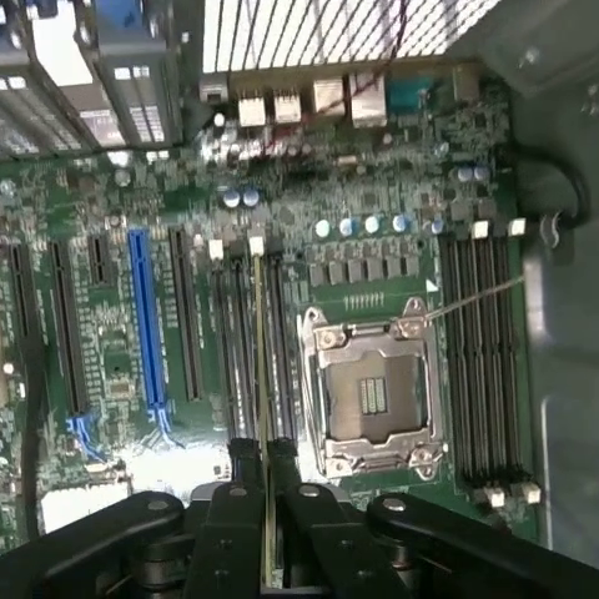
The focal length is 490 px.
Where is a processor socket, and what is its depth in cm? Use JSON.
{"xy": [370, 377], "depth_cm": 26.6}
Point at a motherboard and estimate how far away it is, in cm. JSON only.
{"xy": [136, 311], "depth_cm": 25.7}
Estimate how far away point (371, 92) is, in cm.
23.2
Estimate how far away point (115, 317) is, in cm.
25.8
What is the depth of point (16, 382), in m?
0.26
